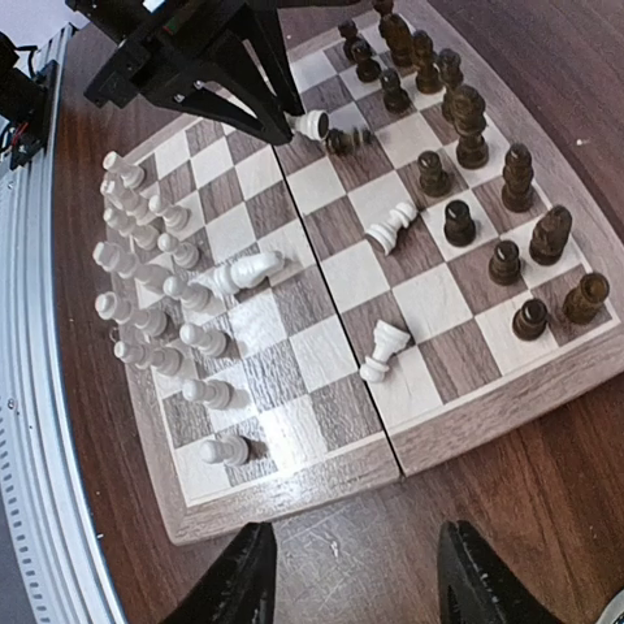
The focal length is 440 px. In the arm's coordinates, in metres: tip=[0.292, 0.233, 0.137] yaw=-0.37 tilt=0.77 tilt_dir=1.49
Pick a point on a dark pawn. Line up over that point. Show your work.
Dark pawn: at (553, 230)
Going straight down, the gripper lands at: (425, 490)
Error right in the picture ~ 0.066 m
Error up in the picture ~ 0.103 m
Picture right, in the arm's axes = (cos(yaw), sin(yaw)) = (cos(-0.37), sin(-0.37)) = (0.932, -0.362)
Picture up, in the arm's axes = (-sin(yaw), cos(yaw)) = (0.362, 0.932)
Move = error right * picture right + error up * picture up = 0.066 * (0.932, -0.362) + 0.103 * (0.362, 0.932) = (0.099, 0.072) m
Target = tip + move = (0.292, 0.233) + (0.099, 0.072) = (0.391, 0.305) m
Distance to move = sqrt(0.099**2 + 0.072**2) = 0.122 m
Already lined up (within 0.02 m)? 0.122 >= 0.02, so no
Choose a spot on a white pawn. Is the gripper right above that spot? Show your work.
White pawn: at (185, 254)
Going straight down, the gripper lands at: (425, 490)
Error right in the picture ~ -0.128 m
Error up in the picture ~ 0.133 m
Picture right, in the arm's axes = (cos(yaw), sin(yaw)) = (cos(-0.37), sin(-0.37)) = (0.932, -0.362)
Picture up, in the arm's axes = (-sin(yaw), cos(yaw)) = (0.362, 0.932)
Move = error right * picture right + error up * picture up = -0.128 * (0.932, -0.362) + 0.133 * (0.362, 0.932) = (-0.071, 0.170) m
Target = tip + move = (0.292, 0.233) + (-0.071, 0.170) = (0.221, 0.403) m
Distance to move = sqrt((-0.071)**2 + 0.170**2) = 0.184 m
Lined up (within 0.02 m)? 0.184 >= 0.02, so no
